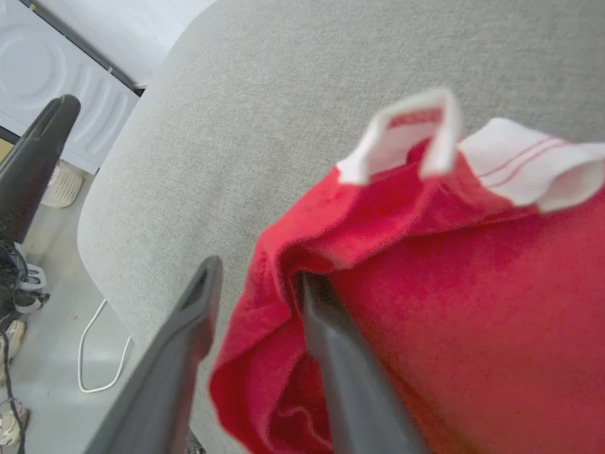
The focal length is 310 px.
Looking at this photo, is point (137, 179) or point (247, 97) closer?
point (247, 97)

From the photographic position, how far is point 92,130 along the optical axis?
1331mm

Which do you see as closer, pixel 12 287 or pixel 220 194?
pixel 12 287

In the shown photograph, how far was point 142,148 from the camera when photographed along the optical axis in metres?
0.371

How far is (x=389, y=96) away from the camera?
19.1 cm

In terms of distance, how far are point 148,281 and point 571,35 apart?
317mm

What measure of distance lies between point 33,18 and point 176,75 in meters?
1.277

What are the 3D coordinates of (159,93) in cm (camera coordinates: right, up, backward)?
(-20.4, 19.1, -42.3)

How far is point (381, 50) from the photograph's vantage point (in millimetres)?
213

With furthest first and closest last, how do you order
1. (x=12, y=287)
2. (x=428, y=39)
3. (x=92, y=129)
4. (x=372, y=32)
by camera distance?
(x=92, y=129), (x=372, y=32), (x=428, y=39), (x=12, y=287)

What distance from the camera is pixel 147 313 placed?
251 millimetres

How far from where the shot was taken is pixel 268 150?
22.8 cm

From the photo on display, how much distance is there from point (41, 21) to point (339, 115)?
1590 mm

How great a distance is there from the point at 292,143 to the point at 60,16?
155.8 cm

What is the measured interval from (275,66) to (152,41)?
1.046m

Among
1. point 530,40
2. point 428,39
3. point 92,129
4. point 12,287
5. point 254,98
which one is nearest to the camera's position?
point 12,287

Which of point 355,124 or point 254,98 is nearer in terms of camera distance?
point 355,124

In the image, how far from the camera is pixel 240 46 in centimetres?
33.2

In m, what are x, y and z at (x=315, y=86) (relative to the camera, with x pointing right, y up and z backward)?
(0.009, 0.103, -0.230)

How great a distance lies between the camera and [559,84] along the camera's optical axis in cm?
14.8

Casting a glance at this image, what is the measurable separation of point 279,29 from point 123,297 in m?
0.301

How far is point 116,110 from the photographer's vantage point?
4.498ft

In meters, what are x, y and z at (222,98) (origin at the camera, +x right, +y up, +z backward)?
(-0.078, 0.126, -0.298)
